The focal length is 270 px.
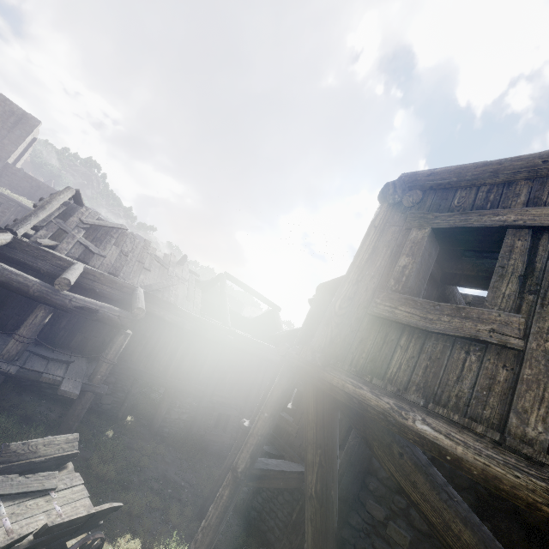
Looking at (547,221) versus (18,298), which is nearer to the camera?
(547,221)

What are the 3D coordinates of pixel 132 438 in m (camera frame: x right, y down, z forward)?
(-5.35, 6.19, 10.35)

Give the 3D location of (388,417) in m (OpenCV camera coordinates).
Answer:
(1.01, 1.27, 2.45)

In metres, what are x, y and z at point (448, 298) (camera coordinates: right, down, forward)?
(3.69, 0.50, 5.83)

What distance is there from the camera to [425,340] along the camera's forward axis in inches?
106

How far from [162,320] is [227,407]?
5.46 metres

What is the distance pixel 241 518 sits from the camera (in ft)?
32.2

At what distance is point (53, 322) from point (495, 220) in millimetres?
12547

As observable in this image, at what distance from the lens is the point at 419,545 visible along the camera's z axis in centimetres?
352

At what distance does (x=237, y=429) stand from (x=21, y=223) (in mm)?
12644

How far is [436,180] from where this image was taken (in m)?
3.54

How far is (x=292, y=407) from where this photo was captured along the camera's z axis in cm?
1019

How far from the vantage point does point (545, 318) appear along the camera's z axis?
7.09 ft

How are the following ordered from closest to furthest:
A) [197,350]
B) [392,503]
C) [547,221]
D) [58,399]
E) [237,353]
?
1. [547,221]
2. [392,503]
3. [58,399]
4. [197,350]
5. [237,353]

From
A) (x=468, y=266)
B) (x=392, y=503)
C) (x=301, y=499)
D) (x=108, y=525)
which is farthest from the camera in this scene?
(x=301, y=499)

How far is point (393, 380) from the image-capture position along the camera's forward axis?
2.67m

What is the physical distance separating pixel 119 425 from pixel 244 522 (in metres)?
5.81

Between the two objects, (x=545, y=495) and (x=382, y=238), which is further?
(x=382, y=238)

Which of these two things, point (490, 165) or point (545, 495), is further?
point (490, 165)

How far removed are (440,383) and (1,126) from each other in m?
45.6

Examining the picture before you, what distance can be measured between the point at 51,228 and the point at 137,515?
1064 cm

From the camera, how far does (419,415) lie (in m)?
2.31

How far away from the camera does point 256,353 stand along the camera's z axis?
14.3 meters
